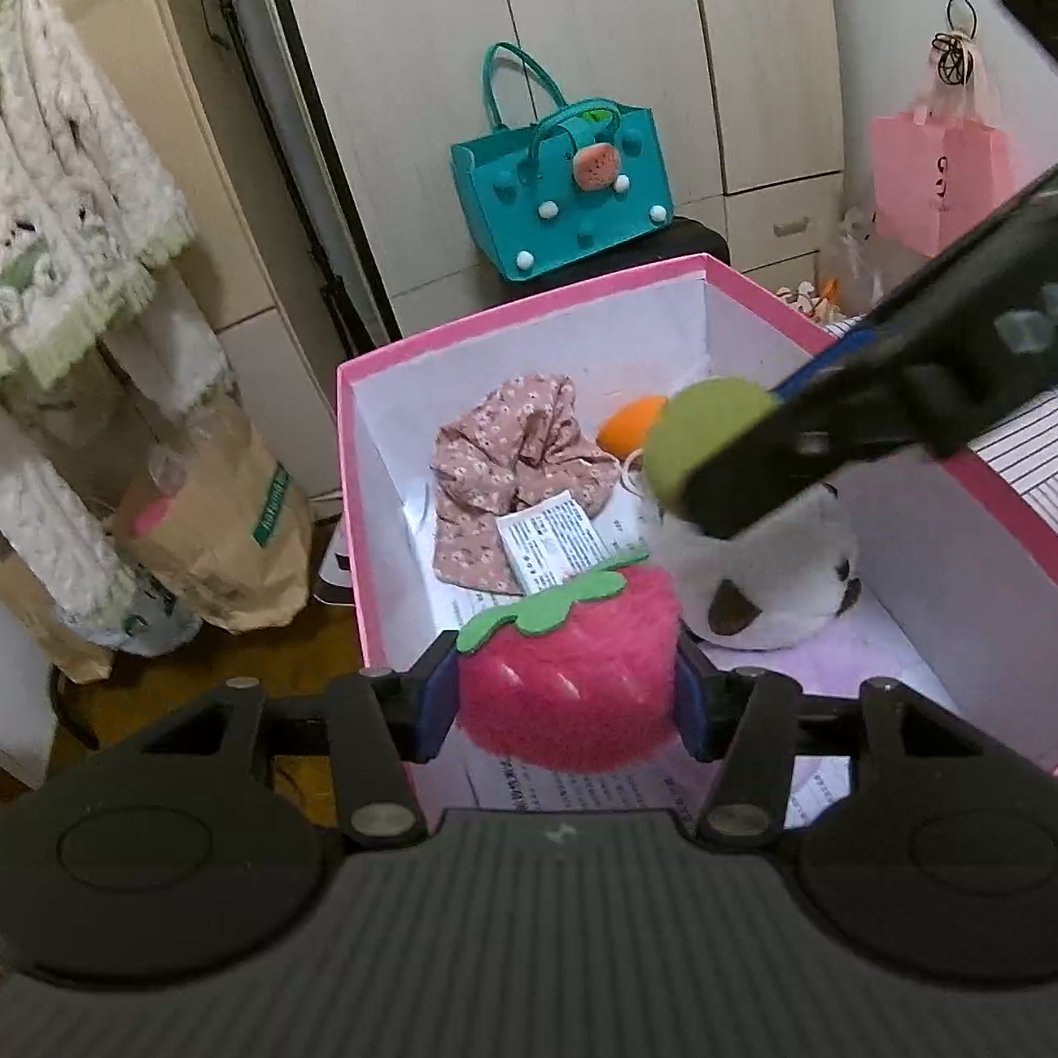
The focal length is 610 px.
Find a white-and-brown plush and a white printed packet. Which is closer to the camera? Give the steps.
White-and-brown plush: pixel (776, 574), depth ≈ 19.6 cm
White printed packet: pixel (552, 542), depth ≈ 28.1 cm
Depths: 19.6 < 28.1
Closer: white-and-brown plush
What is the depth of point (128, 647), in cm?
89.6
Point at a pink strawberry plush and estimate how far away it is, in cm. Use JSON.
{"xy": [572, 676], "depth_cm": 13.4}
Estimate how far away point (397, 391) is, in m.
0.299
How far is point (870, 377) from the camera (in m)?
0.092
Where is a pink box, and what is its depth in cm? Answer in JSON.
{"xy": [1056, 562], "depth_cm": 14.3}
